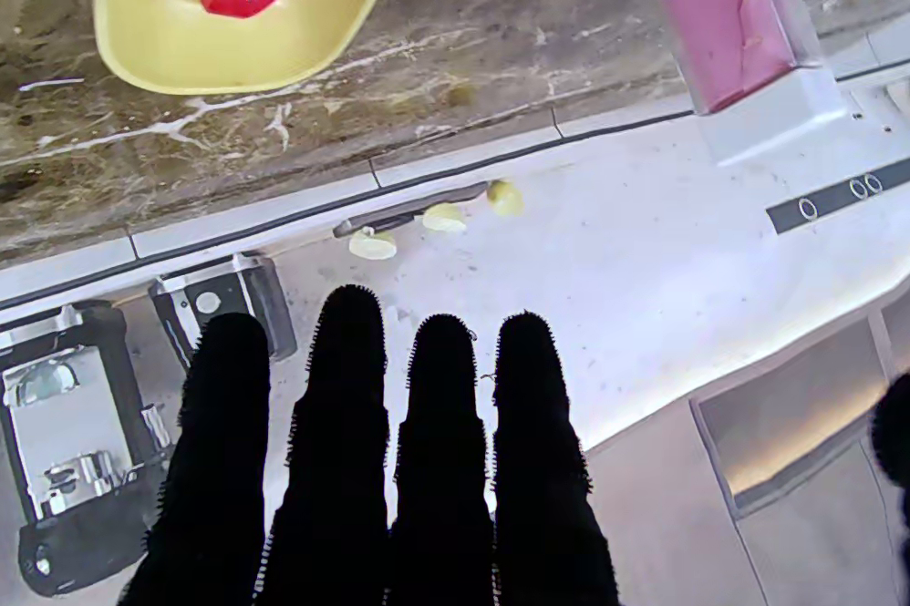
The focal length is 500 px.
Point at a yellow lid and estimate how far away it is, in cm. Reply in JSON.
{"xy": [230, 45], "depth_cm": 20.5}
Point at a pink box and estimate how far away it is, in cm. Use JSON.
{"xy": [731, 45], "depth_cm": 28.0}
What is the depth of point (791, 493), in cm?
59.3
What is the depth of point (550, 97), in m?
0.51
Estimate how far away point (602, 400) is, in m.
0.53
